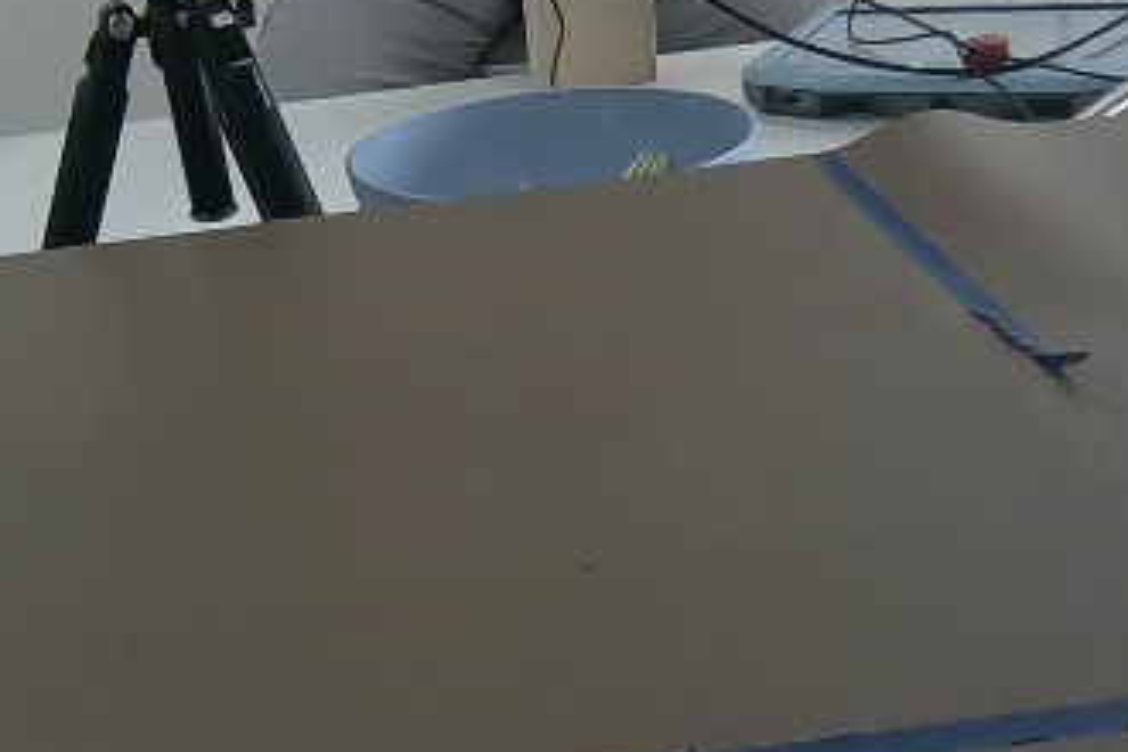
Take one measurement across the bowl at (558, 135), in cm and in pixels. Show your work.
True size ≈ 19.7 cm
Opposite edges: (346, 167), (749, 111)
Size in pixels = sqrt((749 - 346)^2 + (167 - 111)^2) = 407 px
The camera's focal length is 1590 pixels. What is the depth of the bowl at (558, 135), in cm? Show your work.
Distance = focal length * true size / size in pixels = 1590 * 19.7 / 407 = 77.0 cm
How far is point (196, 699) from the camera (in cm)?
35.4
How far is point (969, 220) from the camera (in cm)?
57.7
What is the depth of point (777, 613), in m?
0.360
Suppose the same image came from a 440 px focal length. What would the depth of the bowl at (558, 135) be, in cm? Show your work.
Distance = focal length * true size / size in pixels = 440 * 19.7 / 407 = 21.3 cm
